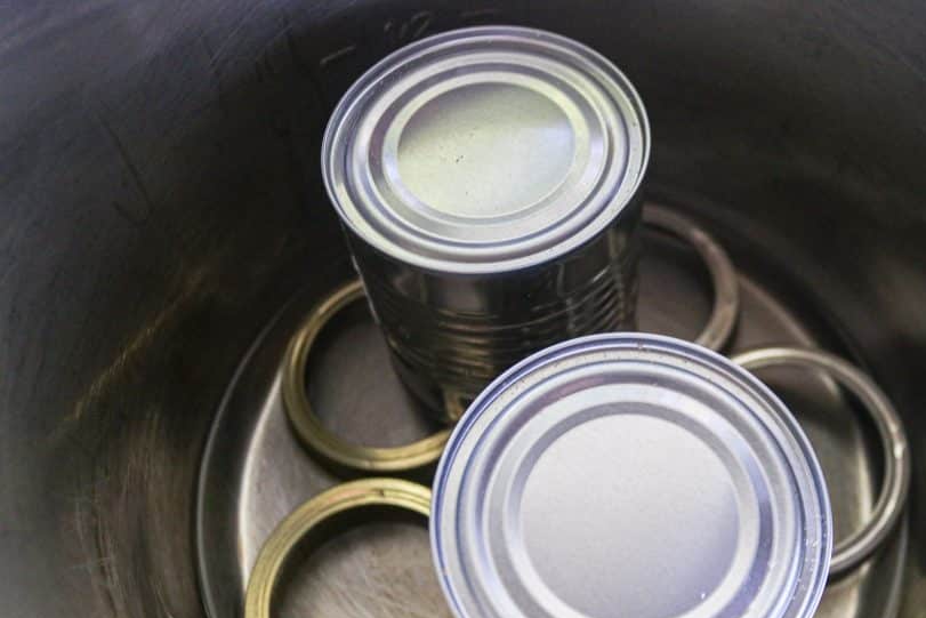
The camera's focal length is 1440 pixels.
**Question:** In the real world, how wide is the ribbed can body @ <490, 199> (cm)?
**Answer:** Approximately 7.6 centimeters

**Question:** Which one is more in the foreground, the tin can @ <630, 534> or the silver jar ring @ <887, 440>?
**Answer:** The tin can

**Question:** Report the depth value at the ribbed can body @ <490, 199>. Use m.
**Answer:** Approximately 0.340 meters

